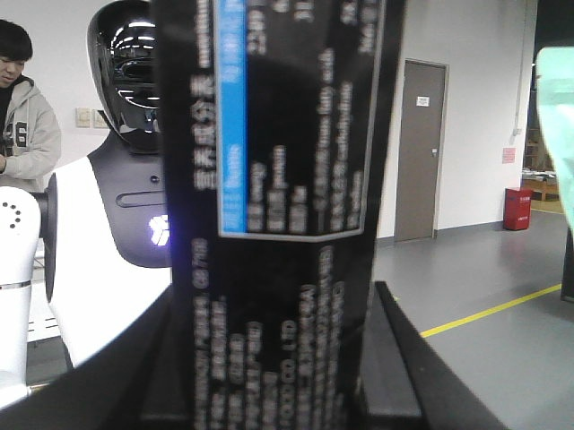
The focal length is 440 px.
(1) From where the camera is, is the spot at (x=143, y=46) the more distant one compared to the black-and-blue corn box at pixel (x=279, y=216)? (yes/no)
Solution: Yes.
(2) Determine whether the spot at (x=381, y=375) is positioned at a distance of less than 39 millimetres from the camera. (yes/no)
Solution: No.
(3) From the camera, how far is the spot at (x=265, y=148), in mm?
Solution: About 61 millimetres.
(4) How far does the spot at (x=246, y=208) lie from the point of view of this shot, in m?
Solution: About 0.063 metres.
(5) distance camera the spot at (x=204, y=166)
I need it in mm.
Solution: About 62 millimetres.
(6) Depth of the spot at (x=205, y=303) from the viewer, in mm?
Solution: About 68 millimetres.
